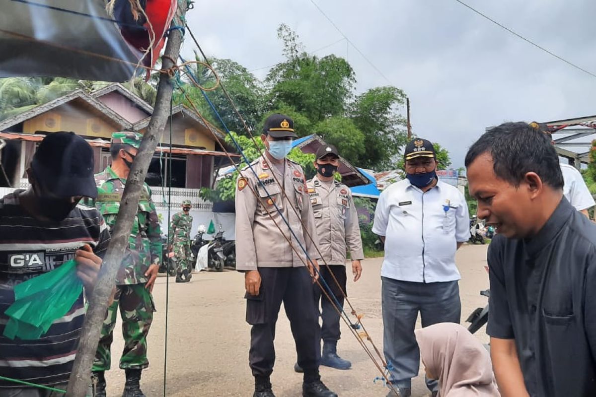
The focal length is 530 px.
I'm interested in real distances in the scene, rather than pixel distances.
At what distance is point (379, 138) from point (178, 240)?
54.6ft

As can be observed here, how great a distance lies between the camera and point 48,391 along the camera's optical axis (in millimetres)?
1990

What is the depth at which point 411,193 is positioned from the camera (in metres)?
3.81

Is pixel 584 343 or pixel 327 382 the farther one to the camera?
pixel 327 382

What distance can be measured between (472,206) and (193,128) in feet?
91.5

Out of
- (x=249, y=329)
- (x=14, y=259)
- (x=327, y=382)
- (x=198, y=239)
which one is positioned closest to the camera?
(x=14, y=259)

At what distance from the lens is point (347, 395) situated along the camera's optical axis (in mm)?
3912

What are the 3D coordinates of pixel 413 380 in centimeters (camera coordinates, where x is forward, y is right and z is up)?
(431, 94, -147)

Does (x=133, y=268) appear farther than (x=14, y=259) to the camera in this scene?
Yes

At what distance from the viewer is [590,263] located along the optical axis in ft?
4.34

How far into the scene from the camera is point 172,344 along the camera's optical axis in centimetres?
550

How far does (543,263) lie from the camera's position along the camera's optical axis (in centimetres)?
144

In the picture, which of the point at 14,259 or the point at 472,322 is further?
the point at 472,322

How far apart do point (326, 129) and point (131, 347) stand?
18.4 meters

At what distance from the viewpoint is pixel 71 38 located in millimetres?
1896

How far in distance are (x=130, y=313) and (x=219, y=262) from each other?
10.3 m

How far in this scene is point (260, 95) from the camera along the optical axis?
949 inches

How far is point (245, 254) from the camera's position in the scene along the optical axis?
3398 millimetres

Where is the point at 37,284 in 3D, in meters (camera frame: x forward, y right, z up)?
(1.90, -0.93, -0.31)

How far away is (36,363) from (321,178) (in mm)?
3292

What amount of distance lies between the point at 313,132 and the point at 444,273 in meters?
18.5

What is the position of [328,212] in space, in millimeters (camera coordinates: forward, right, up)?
(4832, 273, -124)

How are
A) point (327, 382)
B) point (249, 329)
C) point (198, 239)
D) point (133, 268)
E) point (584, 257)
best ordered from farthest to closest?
point (198, 239)
point (249, 329)
point (327, 382)
point (133, 268)
point (584, 257)
